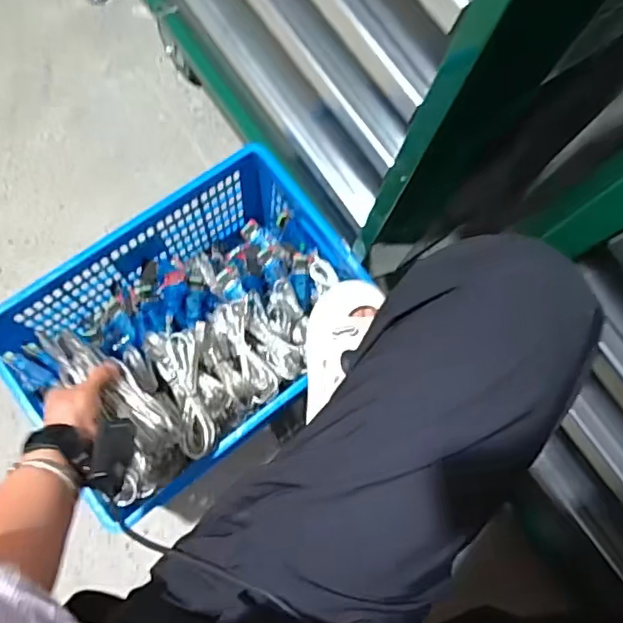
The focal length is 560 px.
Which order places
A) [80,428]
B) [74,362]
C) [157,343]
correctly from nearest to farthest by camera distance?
1. [80,428]
2. [74,362]
3. [157,343]

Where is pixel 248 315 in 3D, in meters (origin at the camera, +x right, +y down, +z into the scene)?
(-0.091, 0.006, 0.806)

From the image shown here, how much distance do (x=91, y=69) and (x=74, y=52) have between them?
5.4 centimetres

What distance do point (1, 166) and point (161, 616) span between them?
0.94 metres

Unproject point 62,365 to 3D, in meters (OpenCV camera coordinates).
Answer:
(-0.276, 0.059, 0.621)

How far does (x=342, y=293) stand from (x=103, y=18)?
2.872ft

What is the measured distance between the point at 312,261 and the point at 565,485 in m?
0.47

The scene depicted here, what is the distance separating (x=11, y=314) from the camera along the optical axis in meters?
0.77

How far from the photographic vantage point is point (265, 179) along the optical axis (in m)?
0.91

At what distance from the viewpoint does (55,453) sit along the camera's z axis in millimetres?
482

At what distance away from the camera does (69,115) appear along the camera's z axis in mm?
1115

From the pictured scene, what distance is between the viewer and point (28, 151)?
3.546 feet

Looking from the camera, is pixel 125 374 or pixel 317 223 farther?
pixel 317 223

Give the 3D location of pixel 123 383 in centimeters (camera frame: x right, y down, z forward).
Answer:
(-21.7, 8.3, 64.5)

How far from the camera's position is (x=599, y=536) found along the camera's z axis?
0.66 metres

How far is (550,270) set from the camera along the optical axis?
0.37 m

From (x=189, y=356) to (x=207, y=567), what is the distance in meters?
0.36

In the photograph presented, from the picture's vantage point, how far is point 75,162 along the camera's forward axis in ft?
3.59

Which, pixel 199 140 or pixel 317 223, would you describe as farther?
pixel 199 140

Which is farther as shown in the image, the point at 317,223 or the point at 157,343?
the point at 317,223

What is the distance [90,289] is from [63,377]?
29.2 centimetres

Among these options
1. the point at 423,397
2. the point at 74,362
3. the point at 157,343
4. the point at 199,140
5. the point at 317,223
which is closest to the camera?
the point at 423,397

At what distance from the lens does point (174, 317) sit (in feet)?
2.48
